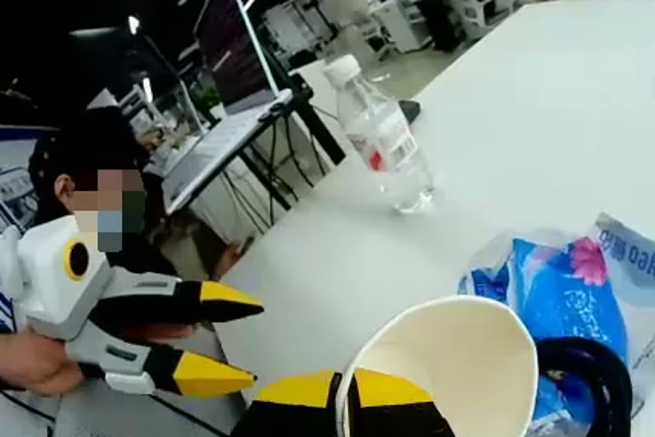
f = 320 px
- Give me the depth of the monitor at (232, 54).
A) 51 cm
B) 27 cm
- A
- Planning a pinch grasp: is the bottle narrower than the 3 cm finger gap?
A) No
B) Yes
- A
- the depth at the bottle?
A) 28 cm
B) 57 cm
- A
